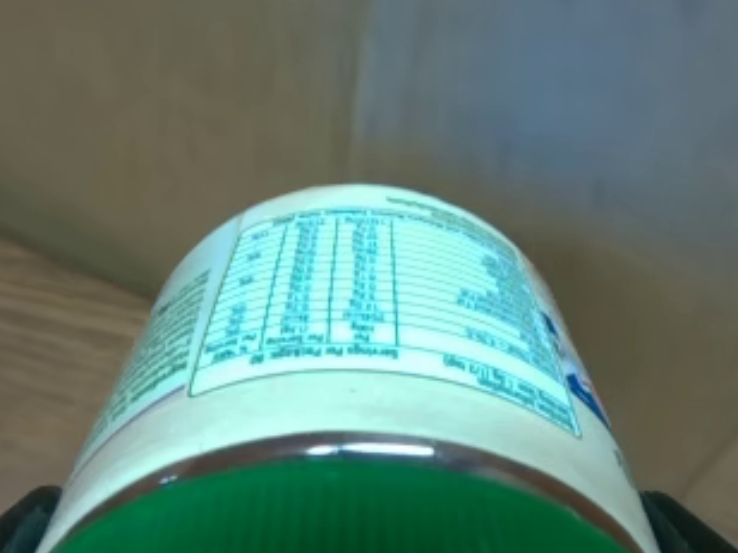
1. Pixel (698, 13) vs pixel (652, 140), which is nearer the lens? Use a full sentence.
Pixel (698, 13) and pixel (652, 140) differ in depth, and the closer of them is pixel (698, 13).
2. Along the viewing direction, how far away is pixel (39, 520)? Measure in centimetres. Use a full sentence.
Looking through the camera, pixel (39, 520) is about 7.9 centimetres away.
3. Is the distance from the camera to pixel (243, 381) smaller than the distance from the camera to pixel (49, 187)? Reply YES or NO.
YES
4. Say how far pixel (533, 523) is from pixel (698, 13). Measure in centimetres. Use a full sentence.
Going straight from pixel (533, 523) to pixel (698, 13) covers 13.8 centimetres.
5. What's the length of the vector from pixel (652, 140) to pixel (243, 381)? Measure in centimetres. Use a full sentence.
The direct distance between pixel (652, 140) and pixel (243, 381) works out to 14.8 centimetres.
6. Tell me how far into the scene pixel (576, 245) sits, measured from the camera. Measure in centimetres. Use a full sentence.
The depth at pixel (576, 245) is 22.5 centimetres.
